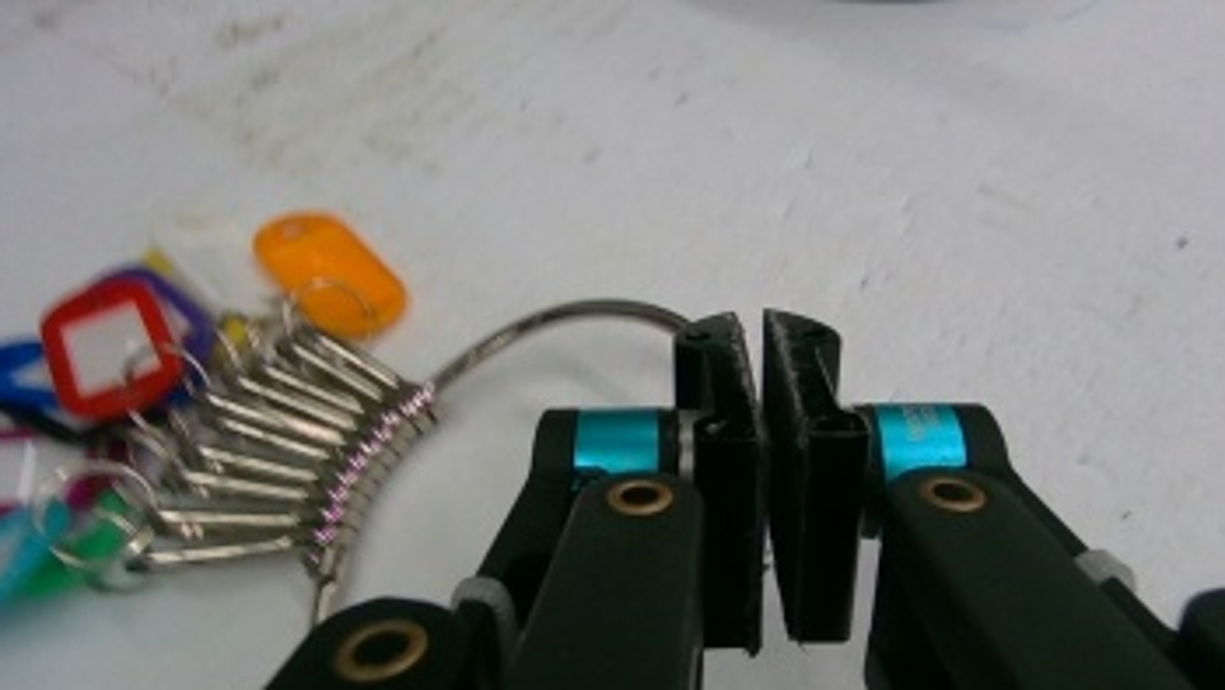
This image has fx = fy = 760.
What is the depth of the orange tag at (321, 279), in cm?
17.3
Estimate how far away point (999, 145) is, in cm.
19.3
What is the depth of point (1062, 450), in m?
0.14
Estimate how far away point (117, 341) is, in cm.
14.8
